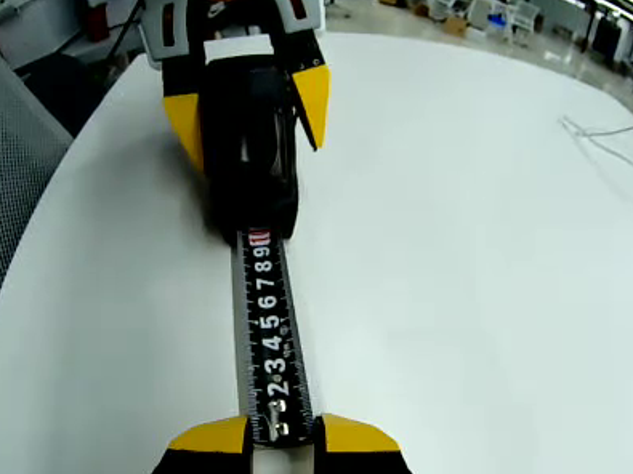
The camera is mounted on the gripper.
Can you tell how far the surface at (505, 263) is from the camera, in millimeters? Number only.
183
How far is the surface at (502, 393) from where the picture was taken, in millimeters? Number only.
131
dist the surface at (502, 393) to the surface at (24, 393), in millimeters? Number only.
235
